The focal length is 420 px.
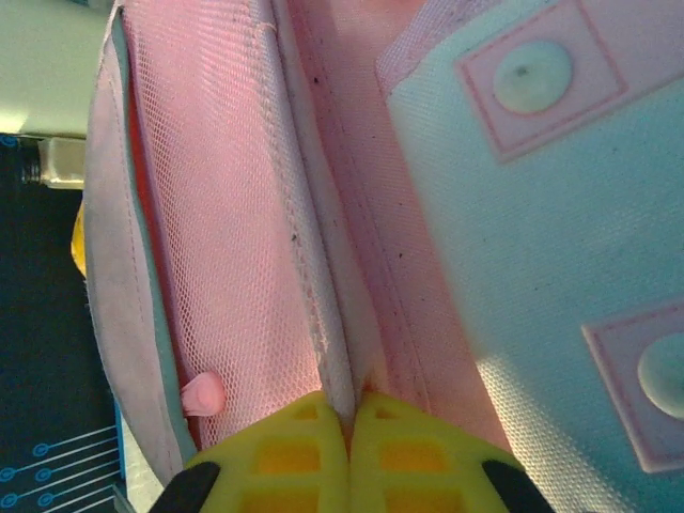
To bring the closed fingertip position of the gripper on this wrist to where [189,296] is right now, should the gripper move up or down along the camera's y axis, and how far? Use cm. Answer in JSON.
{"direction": "up", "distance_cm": 2.3}

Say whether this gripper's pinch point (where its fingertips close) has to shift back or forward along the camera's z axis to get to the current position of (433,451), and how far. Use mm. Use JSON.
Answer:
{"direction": "back", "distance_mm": 24}

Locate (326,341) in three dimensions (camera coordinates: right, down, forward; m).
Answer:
(-0.003, 0.016, 0.085)

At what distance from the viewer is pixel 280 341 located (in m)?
0.10

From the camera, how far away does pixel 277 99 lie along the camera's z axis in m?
0.10

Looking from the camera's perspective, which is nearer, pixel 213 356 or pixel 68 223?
pixel 213 356

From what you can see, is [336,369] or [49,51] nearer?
[336,369]

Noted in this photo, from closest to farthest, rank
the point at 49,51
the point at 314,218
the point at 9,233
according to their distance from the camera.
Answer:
the point at 314,218
the point at 49,51
the point at 9,233

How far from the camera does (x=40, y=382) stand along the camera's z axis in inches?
22.83

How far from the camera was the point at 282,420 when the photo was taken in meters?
0.08

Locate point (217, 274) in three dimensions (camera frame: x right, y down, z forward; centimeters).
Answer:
(-3.8, 0.4, 12.4)

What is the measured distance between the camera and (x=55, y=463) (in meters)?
0.59

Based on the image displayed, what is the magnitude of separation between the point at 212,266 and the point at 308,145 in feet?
0.17

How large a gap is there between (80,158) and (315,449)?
42.1cm

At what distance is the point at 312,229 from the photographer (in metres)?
0.09

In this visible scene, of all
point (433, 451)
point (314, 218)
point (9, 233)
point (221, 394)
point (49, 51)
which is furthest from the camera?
point (9, 233)

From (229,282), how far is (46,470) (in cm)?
67.3

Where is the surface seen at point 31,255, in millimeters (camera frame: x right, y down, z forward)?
(-428, -7, 568)

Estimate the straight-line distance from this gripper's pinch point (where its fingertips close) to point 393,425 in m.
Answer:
0.02

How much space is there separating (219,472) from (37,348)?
66.4 cm

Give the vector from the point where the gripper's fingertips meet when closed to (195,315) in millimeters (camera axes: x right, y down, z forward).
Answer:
(-48, -18, 37)

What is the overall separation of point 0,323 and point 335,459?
26.21 inches

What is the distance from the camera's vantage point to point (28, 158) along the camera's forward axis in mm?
372

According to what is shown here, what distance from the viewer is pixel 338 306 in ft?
0.29

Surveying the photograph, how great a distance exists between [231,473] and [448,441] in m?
0.04

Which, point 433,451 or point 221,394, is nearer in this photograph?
point 433,451

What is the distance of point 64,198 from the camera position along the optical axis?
1.940 ft
